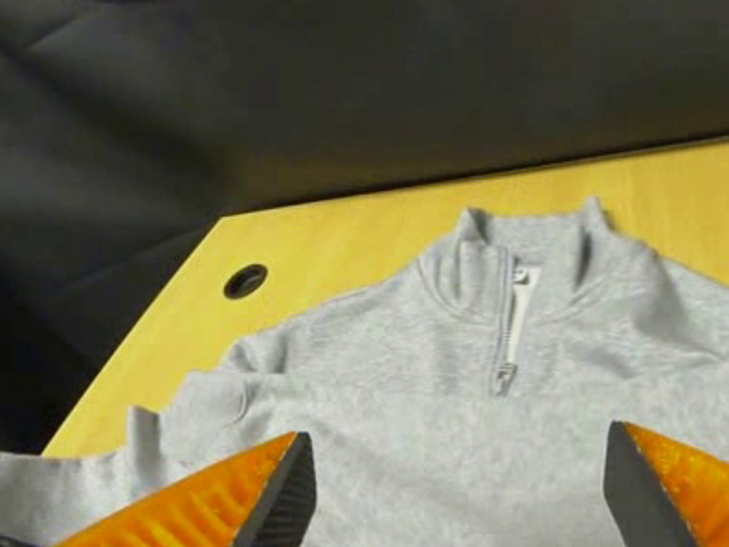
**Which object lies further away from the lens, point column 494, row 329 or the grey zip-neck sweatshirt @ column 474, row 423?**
Point column 494, row 329.

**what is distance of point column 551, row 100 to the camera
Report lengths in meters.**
Approx. 0.495 meters.

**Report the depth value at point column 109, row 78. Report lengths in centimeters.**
Approx. 58.8 centimeters.

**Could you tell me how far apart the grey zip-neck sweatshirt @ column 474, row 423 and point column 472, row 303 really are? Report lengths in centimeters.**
Approx. 12.4 centimeters.

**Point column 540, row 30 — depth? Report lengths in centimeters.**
Approx. 45.2 centimeters.

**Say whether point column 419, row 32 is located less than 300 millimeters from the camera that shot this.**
No.

